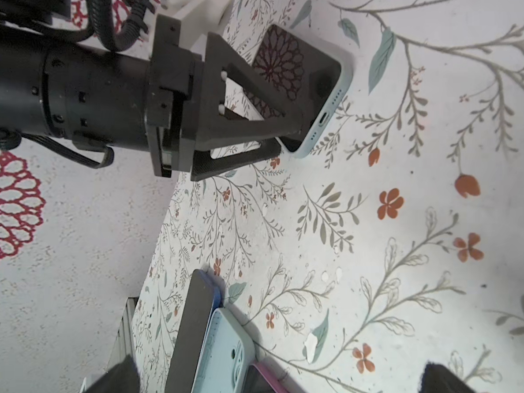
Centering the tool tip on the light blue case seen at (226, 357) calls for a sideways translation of 46 mm left.
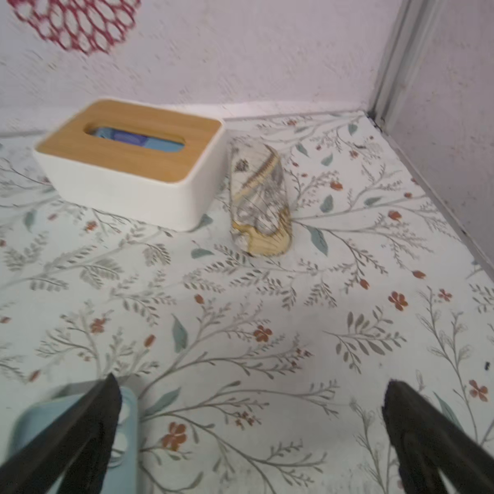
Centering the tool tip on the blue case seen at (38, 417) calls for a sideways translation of 149 mm left.
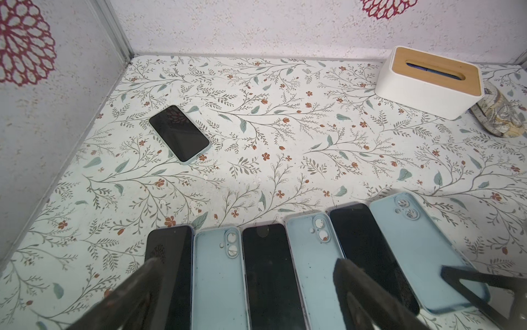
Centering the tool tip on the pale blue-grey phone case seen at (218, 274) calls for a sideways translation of 40 mm left.
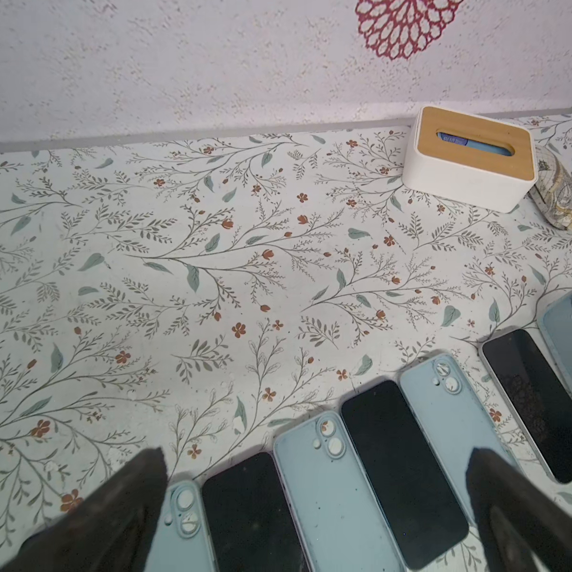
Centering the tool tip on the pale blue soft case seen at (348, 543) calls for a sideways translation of 32 mm right.
